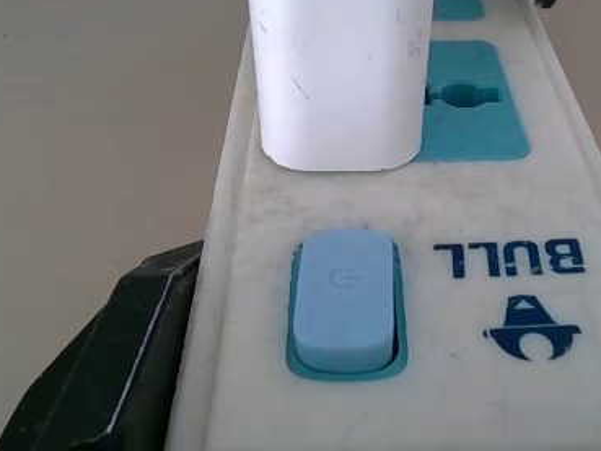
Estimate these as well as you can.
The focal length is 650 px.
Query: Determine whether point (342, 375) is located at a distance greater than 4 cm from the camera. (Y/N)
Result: Y.
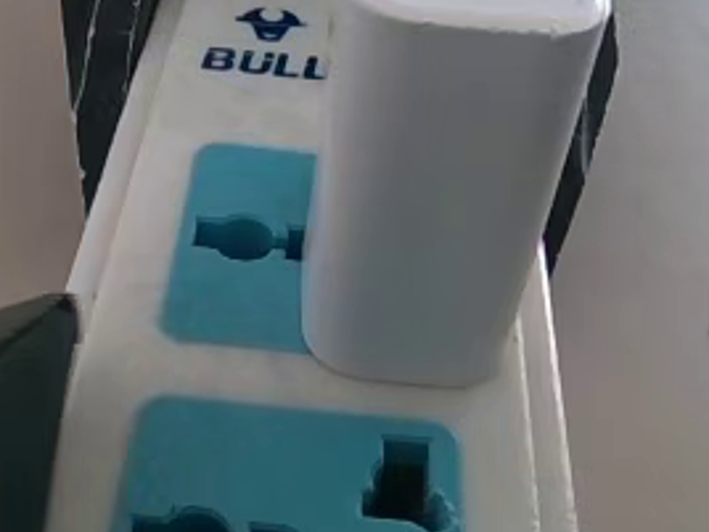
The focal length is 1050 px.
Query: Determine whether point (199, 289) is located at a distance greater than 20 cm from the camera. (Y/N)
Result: N.
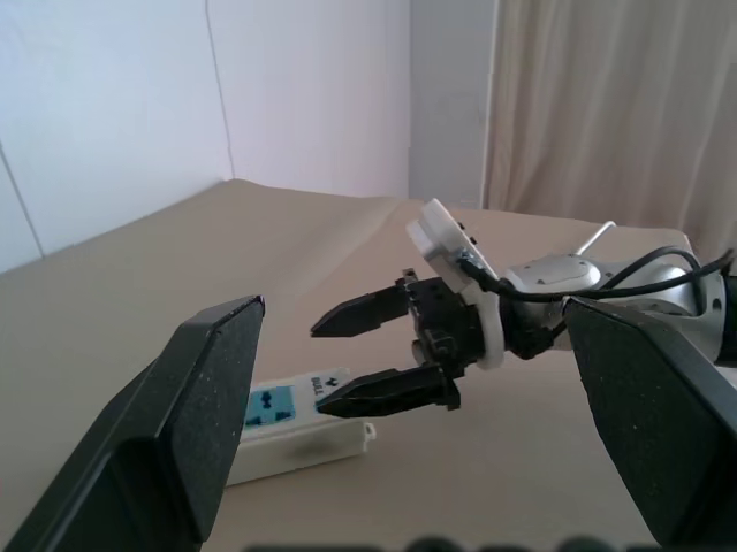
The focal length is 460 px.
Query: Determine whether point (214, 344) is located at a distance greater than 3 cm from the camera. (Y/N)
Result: Y.
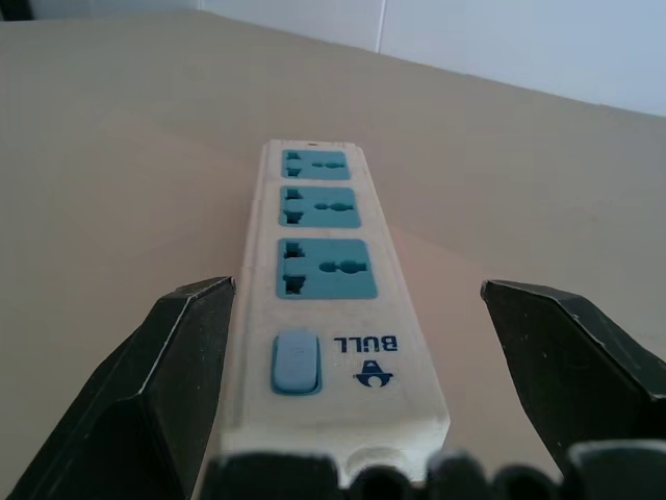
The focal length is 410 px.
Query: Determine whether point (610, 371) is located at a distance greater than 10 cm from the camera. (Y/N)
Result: N.
